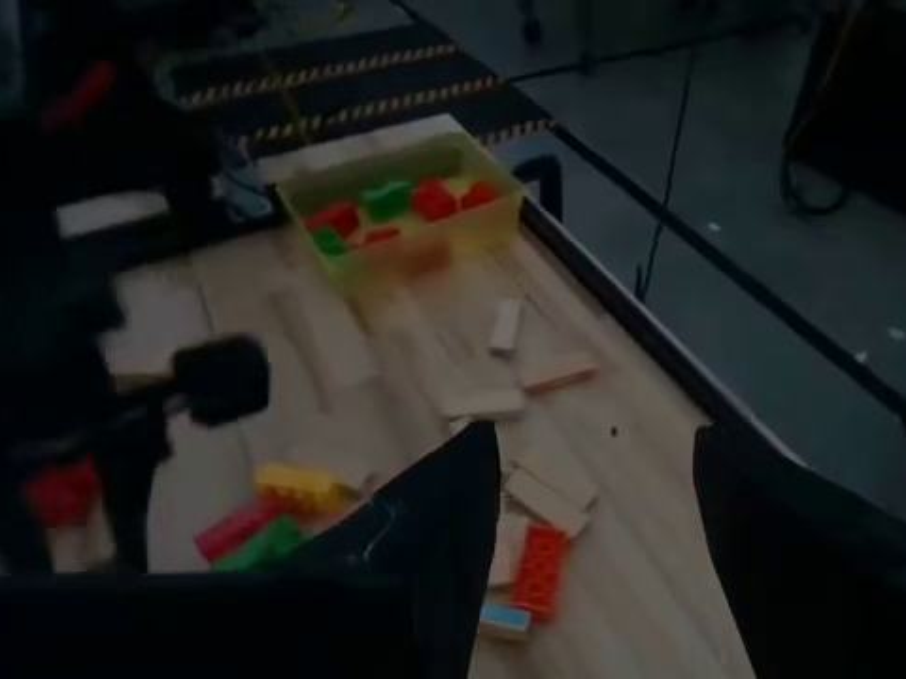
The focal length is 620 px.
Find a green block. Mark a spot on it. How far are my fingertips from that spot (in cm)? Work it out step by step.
Where the fingertips would meet: at (603, 447), depth ≈ 10.9 cm
Green block: at (385, 200), depth ≈ 78.5 cm
Ahead = object depth - fingertip depth = 78.5 - 10.9 = 67.6 cm
Right of the fingertips ≈ -21.2 cm
Down from the fingertips ≈ -20.1 cm
Total distance = √(ahead² + right² + down²) = √(67.6² + (-21.2)² + (-20.1)²) = 73.6 cm
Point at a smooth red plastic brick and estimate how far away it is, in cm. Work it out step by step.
Pixel: (546, 546)
Edge pixels: (532, 612), (549, 527)
Apparent span = √((549 - 532)² + (612 - 527)²) = 87 px
Real span ≈ 6.4 cm
Distance from the camera = focal length · real span / apparent span = 620 · 6.4 / 87 = 45.6 cm
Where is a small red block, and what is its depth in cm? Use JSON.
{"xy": [223, 538], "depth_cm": 45.8}
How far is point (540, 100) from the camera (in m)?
2.960
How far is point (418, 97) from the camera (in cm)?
294.9
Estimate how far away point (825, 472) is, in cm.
152.1
